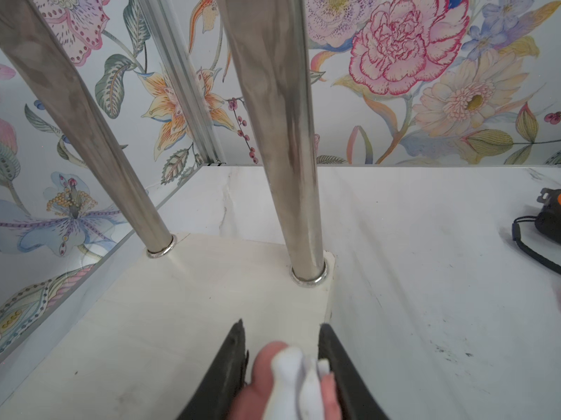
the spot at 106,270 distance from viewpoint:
34.0 centimetres
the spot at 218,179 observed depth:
47.2 centimetres
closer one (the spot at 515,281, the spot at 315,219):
the spot at 315,219
